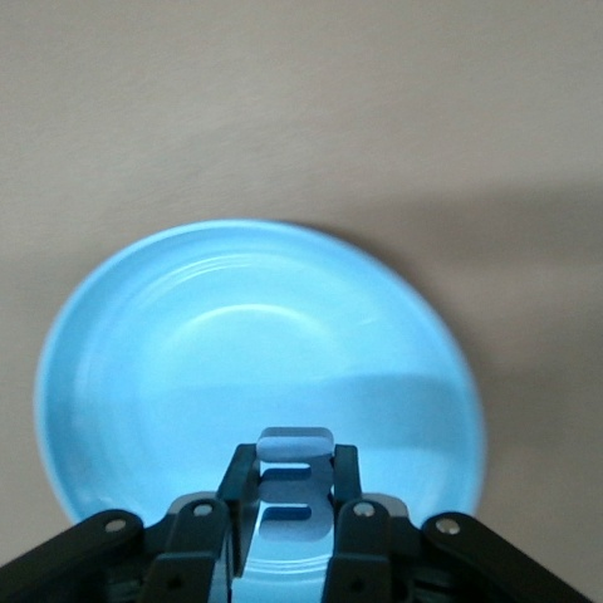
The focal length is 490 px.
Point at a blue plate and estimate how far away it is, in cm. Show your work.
Position in the image: (219, 332)
Edge pixels: (38, 373), (469, 371)
Size in the image = √((469 − 38)² + (373 − 371)²) = 431 px
True size ≈ 18.7 cm
Depth = focal length × true size / size in the image = 490 × 18.7 / 431 = 21.3 cm
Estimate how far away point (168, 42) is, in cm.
20.4
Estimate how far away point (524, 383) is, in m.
0.216
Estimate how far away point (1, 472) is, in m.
0.267
